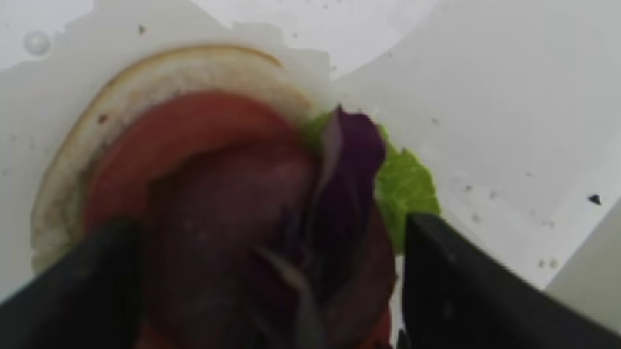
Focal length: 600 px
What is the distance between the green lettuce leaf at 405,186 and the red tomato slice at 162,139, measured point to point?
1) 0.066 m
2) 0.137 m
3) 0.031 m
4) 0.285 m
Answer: 1) 0.066 m
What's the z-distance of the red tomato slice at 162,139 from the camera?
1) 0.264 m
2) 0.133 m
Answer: 2) 0.133 m
